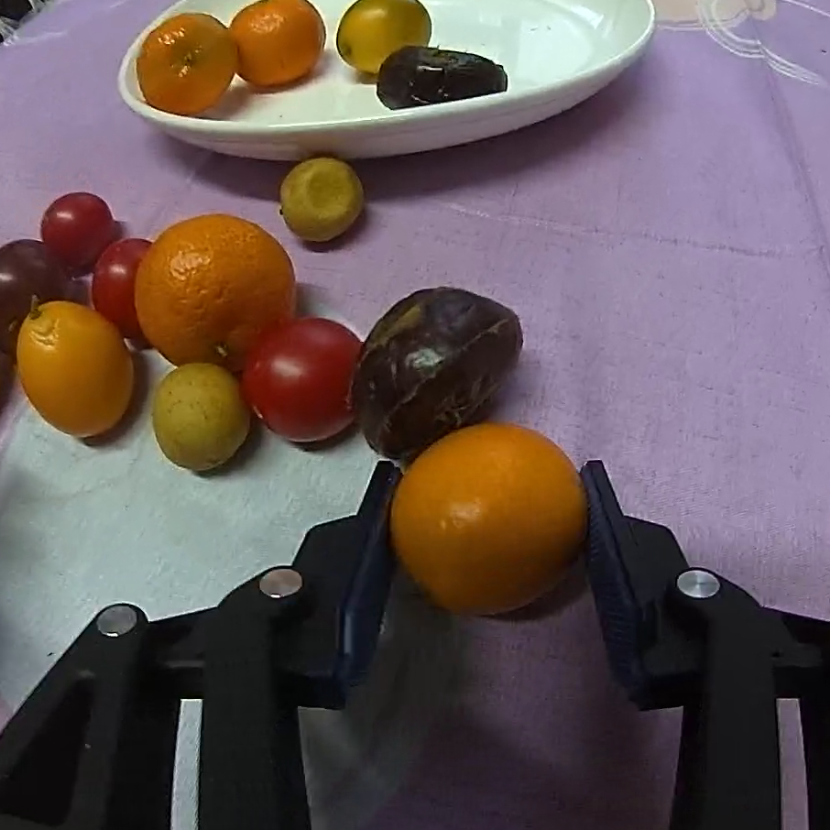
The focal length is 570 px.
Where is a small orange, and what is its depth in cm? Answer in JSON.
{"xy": [490, 506], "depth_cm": 9.4}
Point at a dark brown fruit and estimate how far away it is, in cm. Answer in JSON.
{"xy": [440, 353], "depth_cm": 10.8}
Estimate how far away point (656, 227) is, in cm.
18.1
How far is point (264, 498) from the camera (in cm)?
12.7
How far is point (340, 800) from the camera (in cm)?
8.6
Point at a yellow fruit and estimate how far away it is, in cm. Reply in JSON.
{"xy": [322, 200], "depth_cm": 16.1}
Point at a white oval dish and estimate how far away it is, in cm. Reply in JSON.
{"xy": [551, 14], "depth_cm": 26.8}
